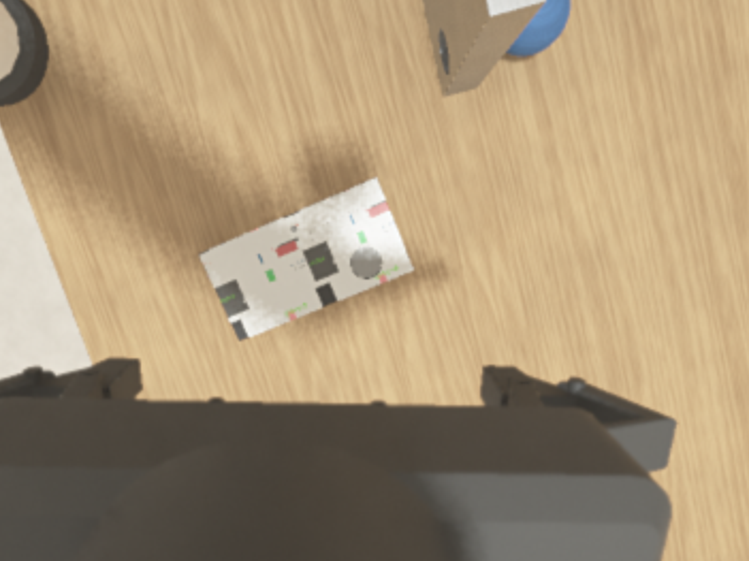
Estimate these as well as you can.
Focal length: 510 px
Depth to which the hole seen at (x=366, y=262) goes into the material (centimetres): 2.2 cm
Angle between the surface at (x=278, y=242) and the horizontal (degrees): 0°
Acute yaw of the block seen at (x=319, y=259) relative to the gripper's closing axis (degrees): 24°
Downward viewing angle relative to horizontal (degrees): 83°
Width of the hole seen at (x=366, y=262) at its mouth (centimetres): 2.6 cm
